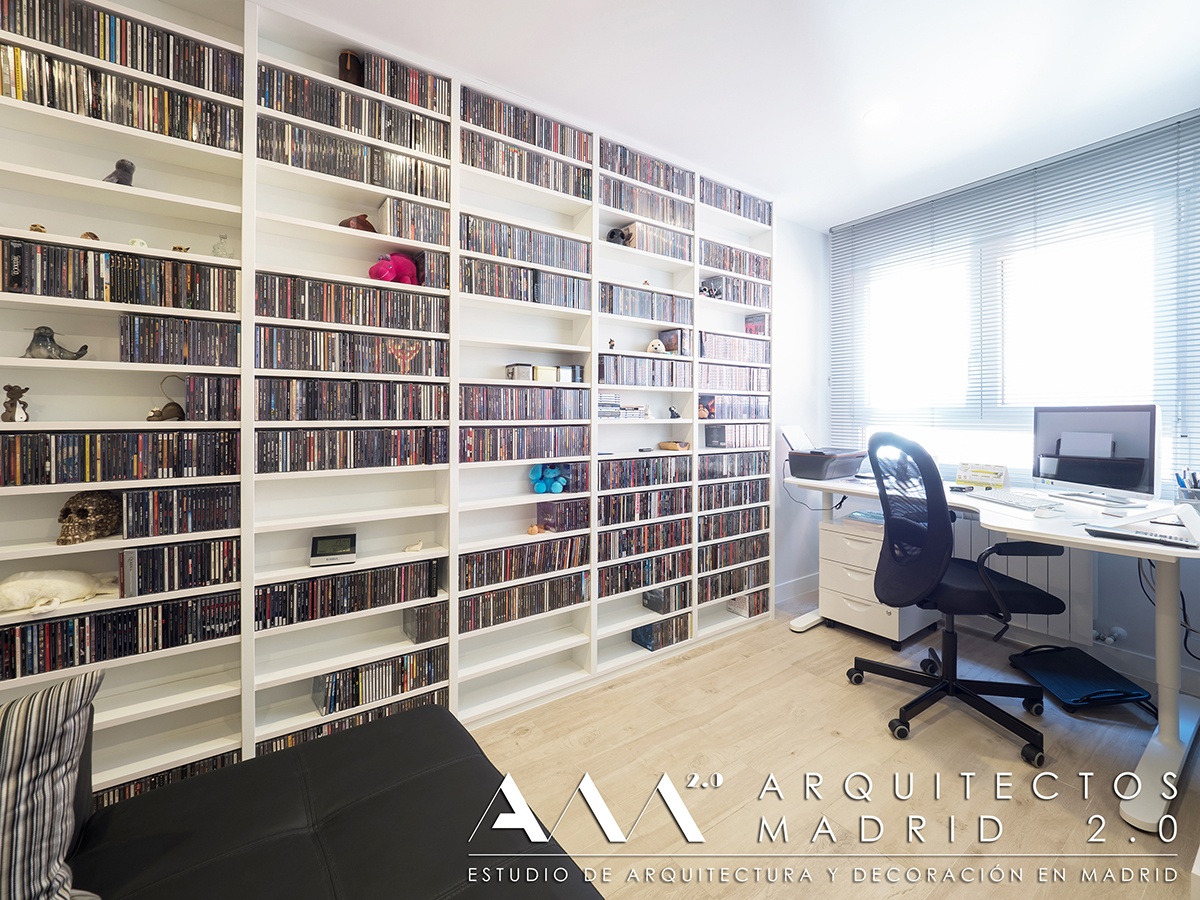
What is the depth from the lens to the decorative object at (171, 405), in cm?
138.4
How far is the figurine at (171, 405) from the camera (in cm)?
138.4
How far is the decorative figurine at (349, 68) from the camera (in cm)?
165.0
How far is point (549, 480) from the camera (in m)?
2.060
